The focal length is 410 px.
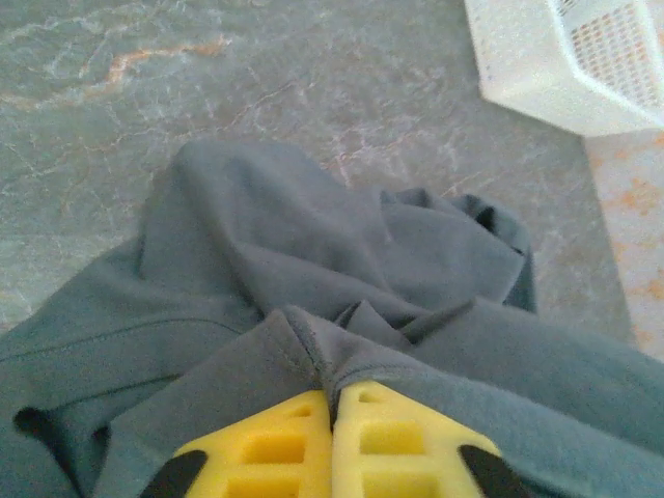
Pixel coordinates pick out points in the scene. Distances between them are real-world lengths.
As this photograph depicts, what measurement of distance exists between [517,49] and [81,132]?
402mm

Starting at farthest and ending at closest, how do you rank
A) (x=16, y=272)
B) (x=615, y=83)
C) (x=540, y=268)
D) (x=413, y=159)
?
1. (x=615, y=83)
2. (x=540, y=268)
3. (x=413, y=159)
4. (x=16, y=272)

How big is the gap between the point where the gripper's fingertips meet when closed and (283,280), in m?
0.115

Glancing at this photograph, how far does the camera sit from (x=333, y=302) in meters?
0.215

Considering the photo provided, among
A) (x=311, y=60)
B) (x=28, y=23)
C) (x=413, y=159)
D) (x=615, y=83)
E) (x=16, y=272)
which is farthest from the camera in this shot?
(x=615, y=83)

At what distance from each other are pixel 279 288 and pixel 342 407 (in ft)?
0.426

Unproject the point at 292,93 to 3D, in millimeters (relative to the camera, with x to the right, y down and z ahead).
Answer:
(-26, -115, 300)

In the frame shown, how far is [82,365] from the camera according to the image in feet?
0.576

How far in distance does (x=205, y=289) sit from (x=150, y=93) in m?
0.123

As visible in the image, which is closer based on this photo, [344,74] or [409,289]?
[409,289]

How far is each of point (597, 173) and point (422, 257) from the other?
1.830 feet

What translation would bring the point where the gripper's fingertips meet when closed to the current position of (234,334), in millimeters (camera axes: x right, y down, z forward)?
(-46, 7, 106)

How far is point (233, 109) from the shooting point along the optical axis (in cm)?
26.8

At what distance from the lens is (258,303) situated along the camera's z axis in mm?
206

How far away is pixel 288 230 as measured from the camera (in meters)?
0.214

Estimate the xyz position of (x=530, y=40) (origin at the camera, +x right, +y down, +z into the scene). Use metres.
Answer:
(0.197, -0.202, 0.390)

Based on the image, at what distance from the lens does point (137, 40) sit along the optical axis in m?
0.239

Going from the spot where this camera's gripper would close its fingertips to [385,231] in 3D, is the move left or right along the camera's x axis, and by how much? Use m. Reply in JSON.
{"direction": "right", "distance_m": 0.036}

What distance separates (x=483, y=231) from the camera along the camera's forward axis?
29.4 centimetres

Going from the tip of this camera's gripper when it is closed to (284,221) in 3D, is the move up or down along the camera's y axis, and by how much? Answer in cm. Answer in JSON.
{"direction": "up", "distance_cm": 5.0}

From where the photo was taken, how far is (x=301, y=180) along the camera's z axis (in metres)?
0.235

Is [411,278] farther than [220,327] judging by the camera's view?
Yes

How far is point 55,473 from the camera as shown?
16.1 centimetres

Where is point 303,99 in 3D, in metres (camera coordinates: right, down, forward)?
(-0.018, -0.113, 0.305)

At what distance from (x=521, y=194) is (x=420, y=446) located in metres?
0.464

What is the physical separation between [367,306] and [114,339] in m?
0.123

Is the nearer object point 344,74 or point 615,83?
point 344,74
